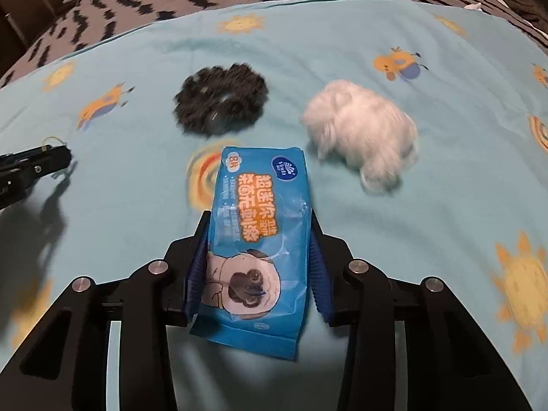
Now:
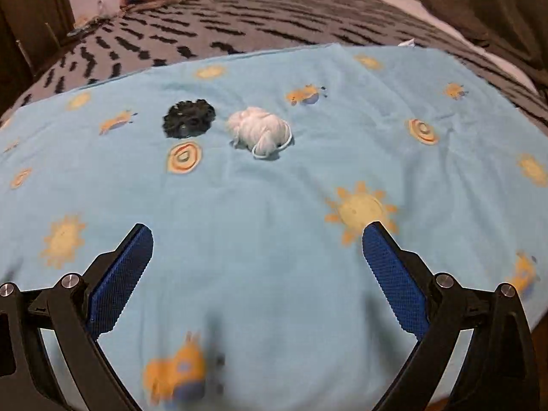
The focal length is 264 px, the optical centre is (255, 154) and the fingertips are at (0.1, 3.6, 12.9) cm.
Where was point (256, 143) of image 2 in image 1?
[369, 160]
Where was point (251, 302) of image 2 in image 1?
out of view
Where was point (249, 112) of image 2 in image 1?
[348, 96]
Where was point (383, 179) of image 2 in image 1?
[539, 226]
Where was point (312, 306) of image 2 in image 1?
out of view
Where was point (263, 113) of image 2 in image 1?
[373, 98]
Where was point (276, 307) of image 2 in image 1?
out of view
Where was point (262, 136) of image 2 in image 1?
[385, 149]
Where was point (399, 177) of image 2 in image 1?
out of view
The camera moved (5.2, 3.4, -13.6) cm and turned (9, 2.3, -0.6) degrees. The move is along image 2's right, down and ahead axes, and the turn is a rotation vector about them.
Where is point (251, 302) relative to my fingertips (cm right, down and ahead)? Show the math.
Same point in image 1: out of view, so can't triangulate
Depth by eye ≈ 15.5 cm
Right of the camera ≈ -0.3 cm
Down from the camera ≈ 9.9 cm
Offset = (right, down, depth) - fingertips = (-0.3, 9.9, 15.5) - (0.1, 3.6, 12.9) = (-0.4, 6.3, 2.6) cm
Would closing now pinch that exact spot? no
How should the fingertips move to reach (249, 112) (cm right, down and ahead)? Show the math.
Same point in image 1: (348, 96)
Lens distortion: small
With the camera's turn undone = (348, 96) rotated by (-9, -2.3, 0.6) degrees = (335, 140)
Disparity in x = 335 - 249 = 86 px
Pixels from centre = 335 - 255 = 80 px
Depth = (focal length * move right - pixels from centre * move ahead) / disparity = (264 * 5.2 - 80 * (-13.6)) / 86 = (1372.8 - (-1088)) / 86 = 2460.8 / 86 = 28.6 cm
Right of the camera = (x - centre x) * depth / focal length = (249 - 255) * 28.6 / 264 = -0.7 cm
Down from the camera = (y - centre y) * depth / focal length = (112 - 154) * 28.6 / 264 = -4.5 cm
Offset = (right, down, depth) - fingertips = (-0.7, -4.5, 28.6) - (0.1, 3.6, 12.9) = (-0.8, -8.1, 15.7) cm
Would closing now pinch that exact spot? no
